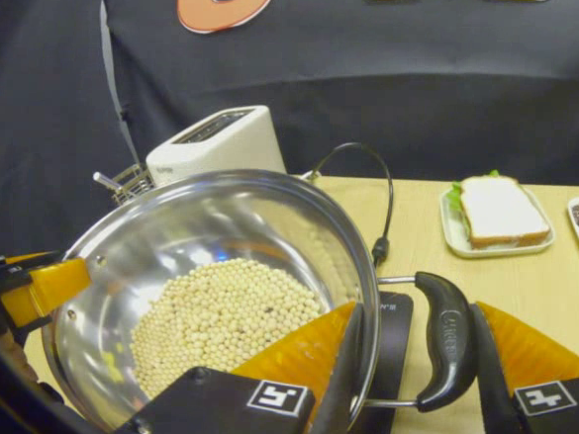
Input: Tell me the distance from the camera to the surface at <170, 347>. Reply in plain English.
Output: The camera depth at the surface at <170, 347> is 215 millimetres.
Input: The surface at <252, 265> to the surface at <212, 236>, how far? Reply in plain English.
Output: In the real scene, the surface at <252, 265> and the surface at <212, 236> are separated by 49 millimetres, point to point.
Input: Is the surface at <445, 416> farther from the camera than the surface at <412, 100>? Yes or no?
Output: no
